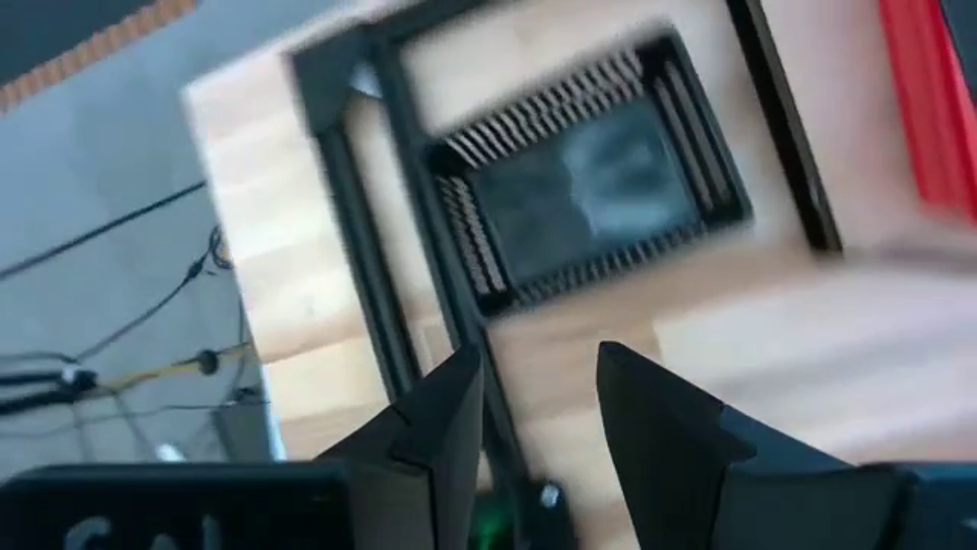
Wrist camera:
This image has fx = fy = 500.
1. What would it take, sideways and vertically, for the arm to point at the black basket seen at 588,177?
right by 0.050 meters and up by 0.009 meters
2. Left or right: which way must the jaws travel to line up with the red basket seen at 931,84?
right
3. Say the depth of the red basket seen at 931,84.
0.215 meters
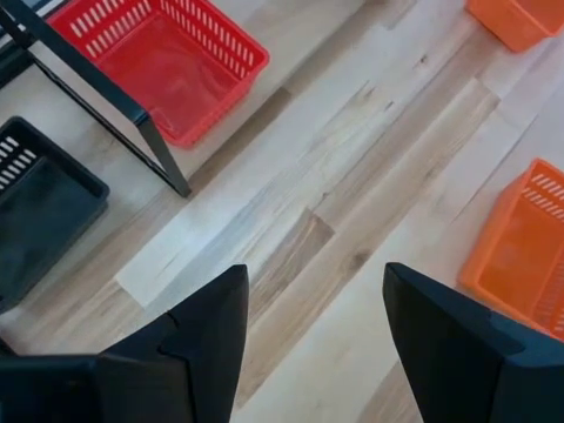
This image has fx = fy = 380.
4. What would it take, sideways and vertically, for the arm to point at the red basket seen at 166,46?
left by 0.124 meters and up by 0.085 meters
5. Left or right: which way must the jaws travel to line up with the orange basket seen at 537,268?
right
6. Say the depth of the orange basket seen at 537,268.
0.416 meters
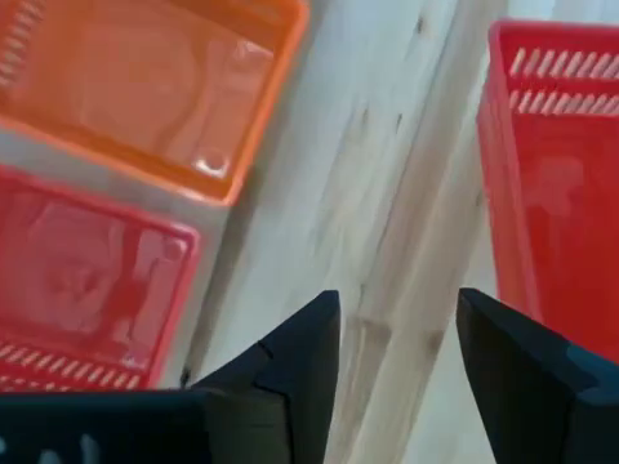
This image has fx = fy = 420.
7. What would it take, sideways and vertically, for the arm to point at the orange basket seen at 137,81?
left by 0.147 meters and up by 0.058 meters
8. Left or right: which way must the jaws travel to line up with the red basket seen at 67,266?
left
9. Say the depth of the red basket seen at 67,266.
0.250 meters
